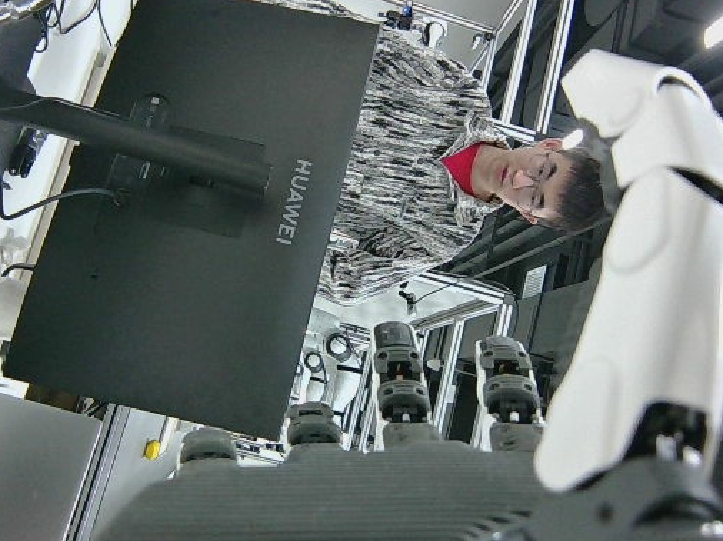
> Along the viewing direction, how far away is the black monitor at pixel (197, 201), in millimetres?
764 millimetres
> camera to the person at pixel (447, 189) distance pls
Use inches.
60.5 inches
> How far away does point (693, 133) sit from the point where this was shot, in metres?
0.181 metres
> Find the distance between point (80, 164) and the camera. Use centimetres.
77.9 centimetres
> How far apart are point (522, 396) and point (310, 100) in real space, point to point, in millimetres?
611 millimetres
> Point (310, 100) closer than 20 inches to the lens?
no
